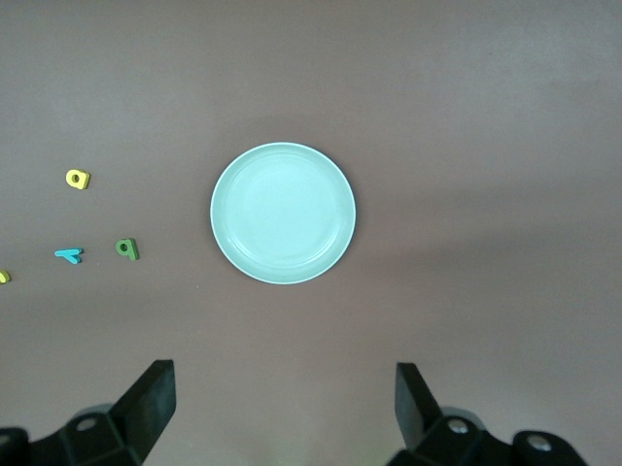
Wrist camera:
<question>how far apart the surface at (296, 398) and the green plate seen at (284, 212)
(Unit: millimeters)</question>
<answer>312 mm</answer>
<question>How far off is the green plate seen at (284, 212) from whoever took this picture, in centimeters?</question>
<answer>54 cm</answer>
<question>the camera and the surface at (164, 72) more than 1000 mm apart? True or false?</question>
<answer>False</answer>
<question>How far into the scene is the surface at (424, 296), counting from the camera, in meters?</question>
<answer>0.58 m</answer>
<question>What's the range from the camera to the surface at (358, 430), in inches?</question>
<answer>25 in</answer>
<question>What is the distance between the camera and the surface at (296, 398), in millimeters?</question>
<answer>615 mm</answer>
